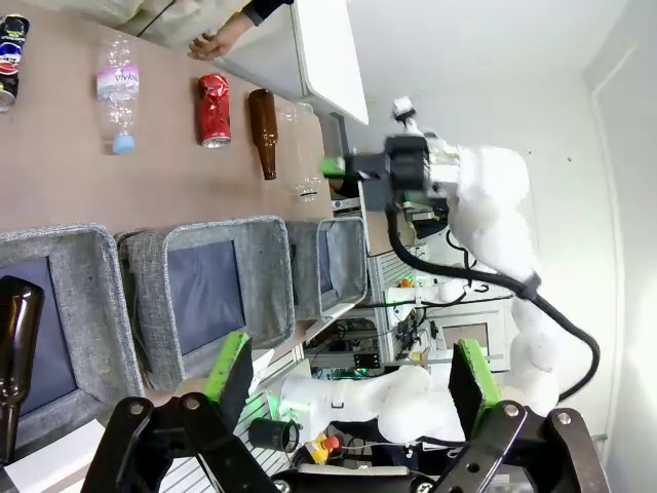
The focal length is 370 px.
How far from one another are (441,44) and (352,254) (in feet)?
7.557

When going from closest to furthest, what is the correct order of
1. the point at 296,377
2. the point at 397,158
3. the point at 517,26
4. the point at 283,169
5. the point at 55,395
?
the point at 55,395
the point at 397,158
the point at 283,169
the point at 296,377
the point at 517,26

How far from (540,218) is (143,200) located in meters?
3.403

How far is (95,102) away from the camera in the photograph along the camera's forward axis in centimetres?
41.1

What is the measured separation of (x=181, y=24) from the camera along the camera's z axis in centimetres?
60.9

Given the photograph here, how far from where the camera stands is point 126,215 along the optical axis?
1.509 feet

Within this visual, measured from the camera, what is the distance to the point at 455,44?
2.445 metres

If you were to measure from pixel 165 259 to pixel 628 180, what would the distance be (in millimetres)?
3431

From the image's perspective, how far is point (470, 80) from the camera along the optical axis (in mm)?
2975

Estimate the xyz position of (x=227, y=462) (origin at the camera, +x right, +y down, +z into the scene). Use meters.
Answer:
(-0.025, 0.051, 0.079)

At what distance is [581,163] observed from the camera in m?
2.812

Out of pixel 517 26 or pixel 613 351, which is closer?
pixel 517 26

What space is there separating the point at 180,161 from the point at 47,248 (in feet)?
0.930

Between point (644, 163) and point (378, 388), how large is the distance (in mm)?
2844

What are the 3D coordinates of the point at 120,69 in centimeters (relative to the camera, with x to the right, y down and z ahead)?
(-27.7, -24.4, 40.1)

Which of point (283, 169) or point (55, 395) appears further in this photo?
point (283, 169)

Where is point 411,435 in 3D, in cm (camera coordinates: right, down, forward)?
(19.1, 42.5, 77.5)

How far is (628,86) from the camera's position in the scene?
202.6 centimetres

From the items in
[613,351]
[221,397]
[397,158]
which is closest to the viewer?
[221,397]

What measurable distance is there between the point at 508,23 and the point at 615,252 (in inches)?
88.65

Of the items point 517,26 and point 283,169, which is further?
point 517,26

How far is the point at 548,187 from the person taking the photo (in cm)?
297.8

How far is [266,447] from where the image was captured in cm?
83.3
